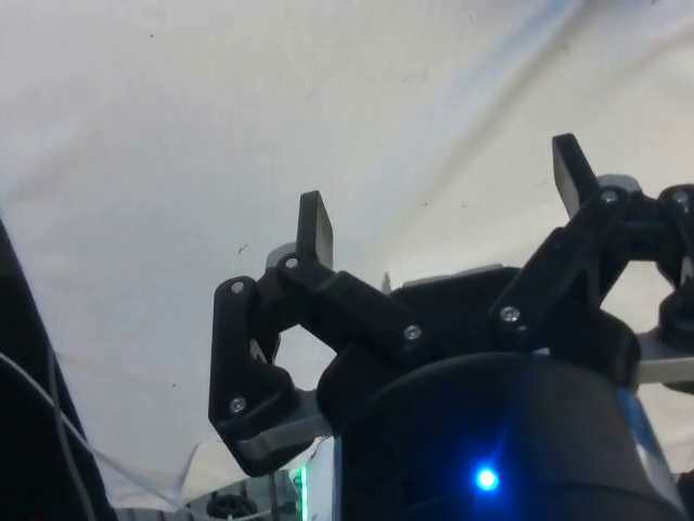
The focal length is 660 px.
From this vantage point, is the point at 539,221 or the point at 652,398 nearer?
the point at 539,221

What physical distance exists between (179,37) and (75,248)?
0.792ft

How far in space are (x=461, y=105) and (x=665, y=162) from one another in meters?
0.21

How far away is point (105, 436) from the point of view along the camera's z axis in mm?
815

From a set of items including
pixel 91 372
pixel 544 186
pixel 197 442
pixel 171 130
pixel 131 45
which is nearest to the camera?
pixel 131 45

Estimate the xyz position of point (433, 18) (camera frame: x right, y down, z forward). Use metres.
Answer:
(0.068, -0.206, 0.540)

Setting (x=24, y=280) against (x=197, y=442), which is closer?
(x=24, y=280)

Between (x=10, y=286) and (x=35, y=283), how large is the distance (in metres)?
0.03

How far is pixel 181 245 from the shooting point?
658 millimetres

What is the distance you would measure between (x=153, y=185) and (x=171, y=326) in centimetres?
17.4

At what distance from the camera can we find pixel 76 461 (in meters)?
0.81

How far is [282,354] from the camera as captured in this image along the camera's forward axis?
75.3 cm

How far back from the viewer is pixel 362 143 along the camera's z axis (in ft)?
1.98

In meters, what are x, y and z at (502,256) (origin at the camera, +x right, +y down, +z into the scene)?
(0.160, -0.016, 0.691)

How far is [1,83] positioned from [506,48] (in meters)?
0.42

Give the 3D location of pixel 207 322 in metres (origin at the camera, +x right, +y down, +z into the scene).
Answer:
(-0.155, 0.055, 0.721)

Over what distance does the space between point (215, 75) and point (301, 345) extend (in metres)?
0.32

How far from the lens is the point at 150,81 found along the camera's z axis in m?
0.56

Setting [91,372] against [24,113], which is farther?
[91,372]

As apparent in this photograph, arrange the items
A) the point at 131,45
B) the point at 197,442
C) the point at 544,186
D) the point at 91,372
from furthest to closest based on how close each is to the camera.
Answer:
the point at 197,442 → the point at 91,372 → the point at 544,186 → the point at 131,45

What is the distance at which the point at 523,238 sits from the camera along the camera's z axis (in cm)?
67.8

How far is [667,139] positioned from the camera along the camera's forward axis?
0.62 metres

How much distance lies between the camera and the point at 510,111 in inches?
23.26
